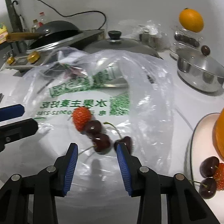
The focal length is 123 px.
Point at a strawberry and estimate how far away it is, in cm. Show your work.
Location: (81, 118)
Edge pixels: (74, 126), (87, 107)
Size in the image = sqrt((87 - 74)^2 + (126 - 107)^2) = 23 px
Actual size: about 3.6 cm
Distance from the camera = focal length * actual size / size in the image = 123 * 3.6 / 23 = 19.3 cm
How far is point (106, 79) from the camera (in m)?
0.248
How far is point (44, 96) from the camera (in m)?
0.283
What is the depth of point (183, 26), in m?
0.269
